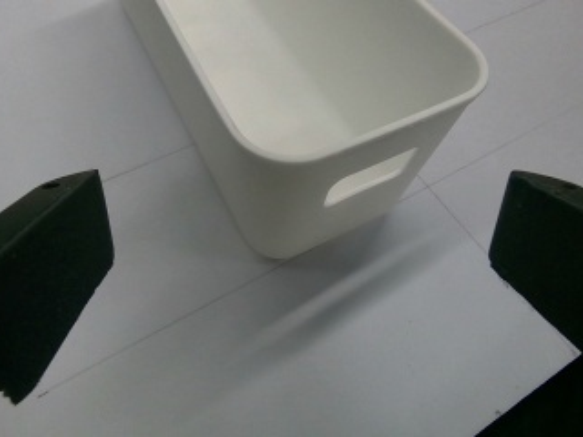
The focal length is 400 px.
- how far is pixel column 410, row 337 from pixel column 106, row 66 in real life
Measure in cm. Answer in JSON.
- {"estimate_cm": 25.3}
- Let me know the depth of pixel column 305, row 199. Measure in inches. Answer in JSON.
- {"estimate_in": 5.6}
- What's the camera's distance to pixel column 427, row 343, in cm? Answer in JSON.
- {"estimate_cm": 18.8}
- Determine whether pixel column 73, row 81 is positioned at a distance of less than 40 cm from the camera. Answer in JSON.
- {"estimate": true}
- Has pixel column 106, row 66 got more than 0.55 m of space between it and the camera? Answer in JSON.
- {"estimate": false}
